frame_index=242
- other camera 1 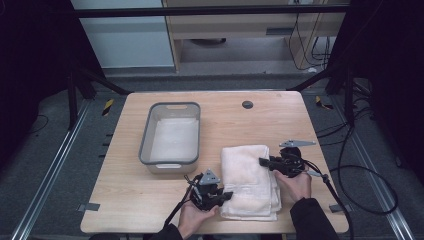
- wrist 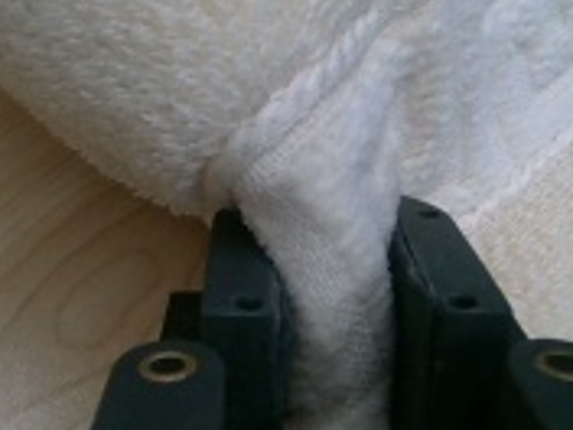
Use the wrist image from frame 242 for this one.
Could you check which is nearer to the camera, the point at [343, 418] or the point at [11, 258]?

point at [343, 418]

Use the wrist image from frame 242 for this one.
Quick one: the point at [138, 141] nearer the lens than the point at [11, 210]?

yes

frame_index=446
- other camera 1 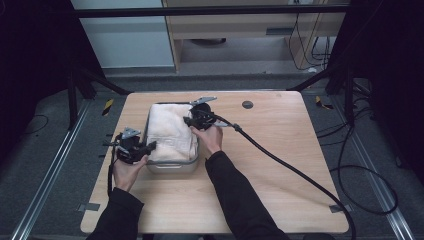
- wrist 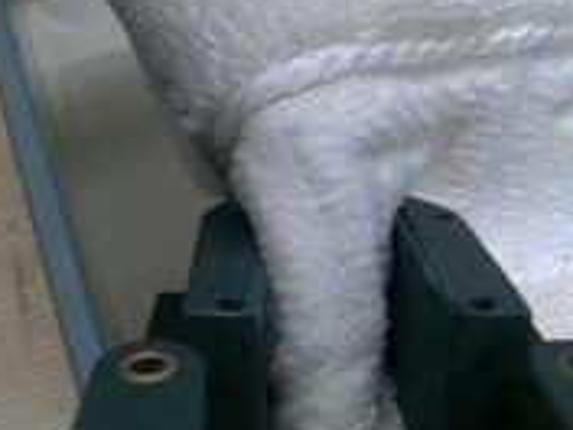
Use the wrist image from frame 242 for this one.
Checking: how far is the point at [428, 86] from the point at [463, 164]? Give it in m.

0.017

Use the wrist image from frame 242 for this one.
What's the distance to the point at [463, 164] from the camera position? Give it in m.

0.113

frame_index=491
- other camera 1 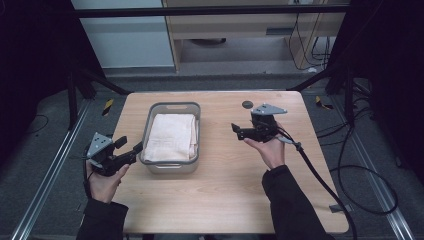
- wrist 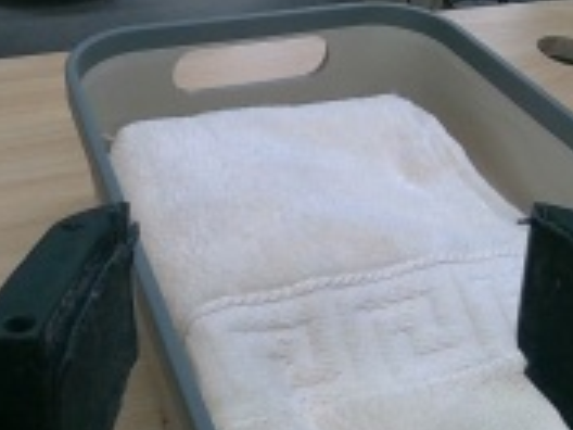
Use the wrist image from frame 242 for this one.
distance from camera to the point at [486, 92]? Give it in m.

0.114

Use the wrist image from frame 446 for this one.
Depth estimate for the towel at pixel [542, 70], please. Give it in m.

0.124

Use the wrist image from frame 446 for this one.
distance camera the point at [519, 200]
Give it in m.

0.125

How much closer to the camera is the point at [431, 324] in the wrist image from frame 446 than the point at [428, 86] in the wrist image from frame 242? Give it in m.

0.020

